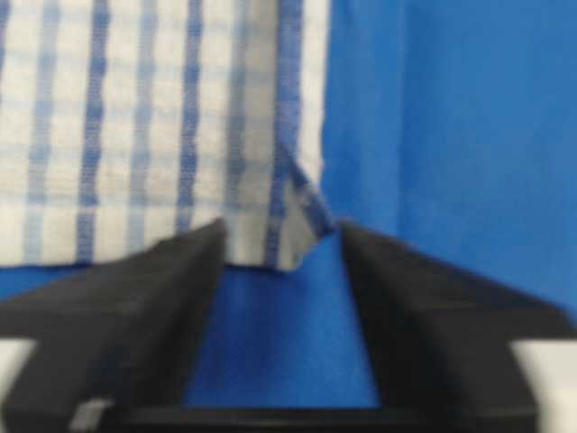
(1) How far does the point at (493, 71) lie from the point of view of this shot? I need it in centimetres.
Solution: approximately 17.8 cm
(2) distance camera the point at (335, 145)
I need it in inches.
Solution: approximately 6.5 in
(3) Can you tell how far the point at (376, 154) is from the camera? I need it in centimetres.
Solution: approximately 16.8 cm
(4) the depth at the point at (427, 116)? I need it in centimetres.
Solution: approximately 17.2 cm
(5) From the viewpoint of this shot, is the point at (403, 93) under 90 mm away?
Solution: nope
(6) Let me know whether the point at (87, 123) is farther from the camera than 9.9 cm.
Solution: yep
